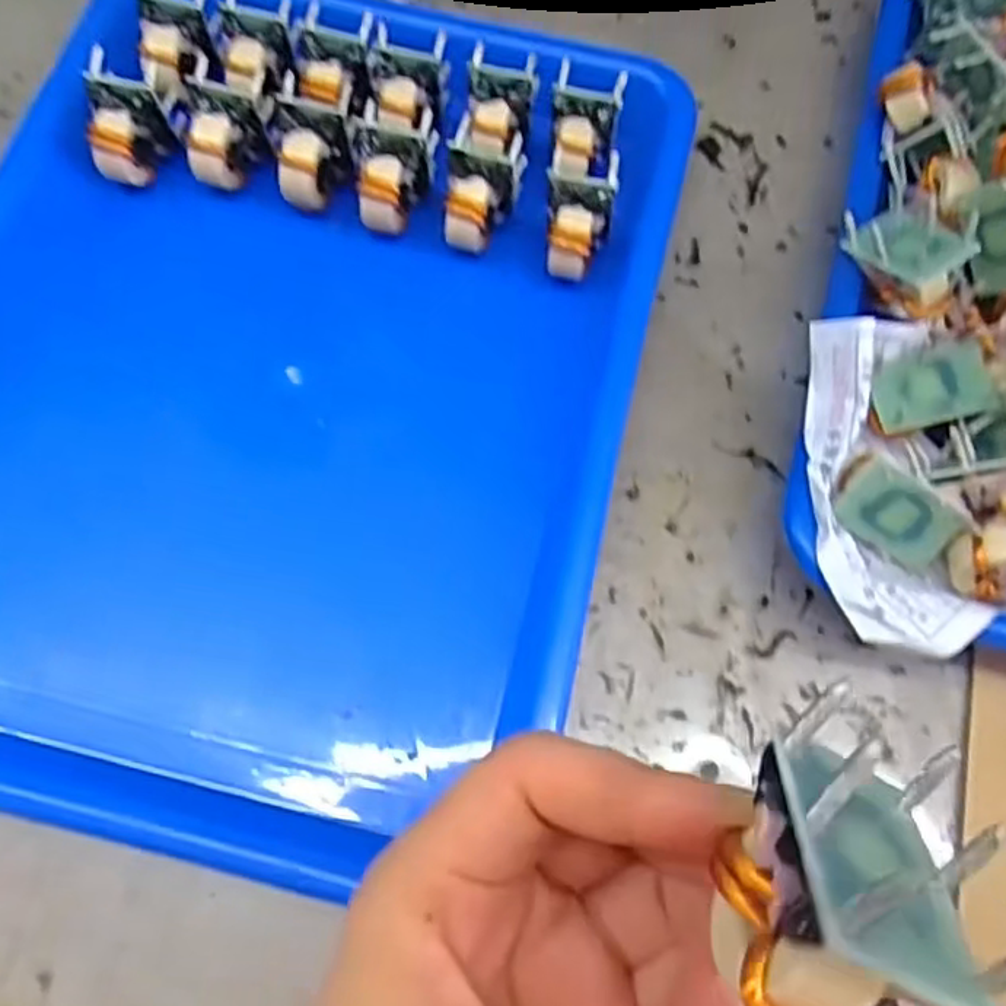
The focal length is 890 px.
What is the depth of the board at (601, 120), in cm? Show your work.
Opposite edges: (619, 72), (595, 172)
True span ≈ 4.0 cm
Span in the image = √((619 − 595)² + (172 − 72)²) = 103 px
Distance from the camera = focal length × true span ÷ span in the image = 890 × 4.0 ÷ 103 = 34.6 cm
